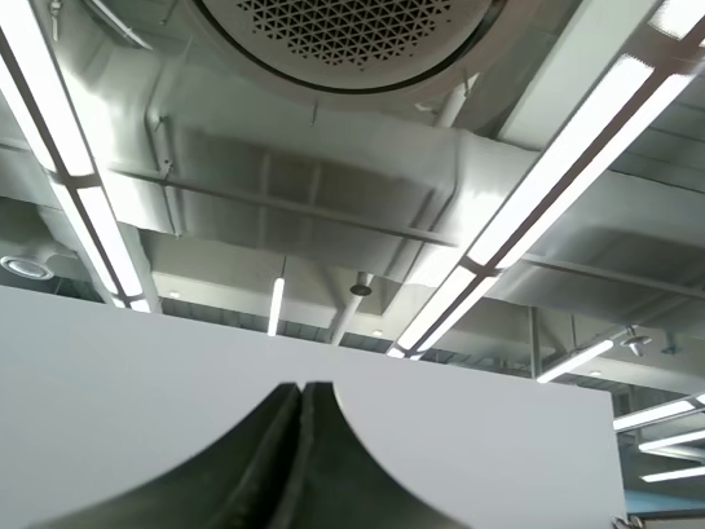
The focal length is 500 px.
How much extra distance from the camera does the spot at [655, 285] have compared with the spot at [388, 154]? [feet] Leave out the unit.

1.4

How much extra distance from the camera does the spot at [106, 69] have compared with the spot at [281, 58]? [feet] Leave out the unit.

3.2

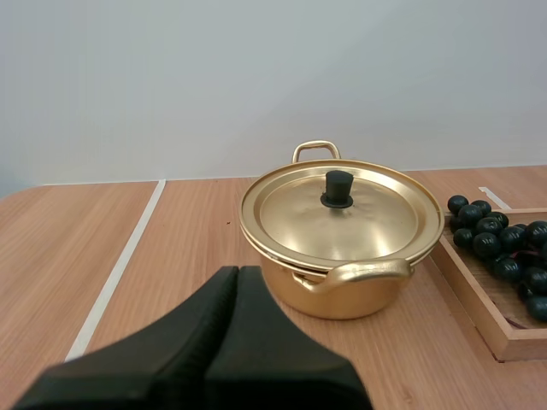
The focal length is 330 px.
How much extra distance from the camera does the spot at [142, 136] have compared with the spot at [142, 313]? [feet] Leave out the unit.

0.6

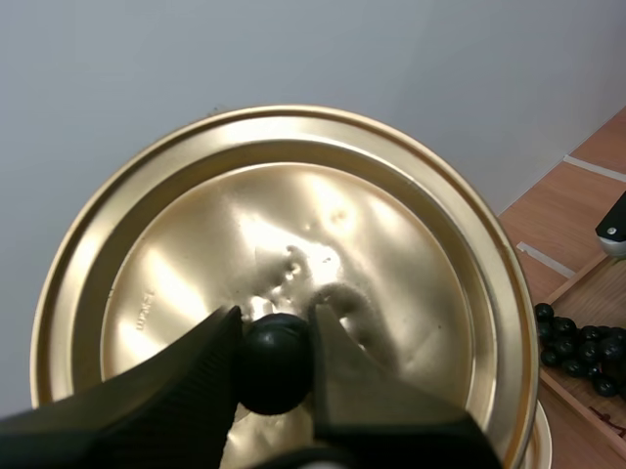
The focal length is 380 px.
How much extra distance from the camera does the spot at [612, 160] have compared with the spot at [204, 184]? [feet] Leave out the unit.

1.3

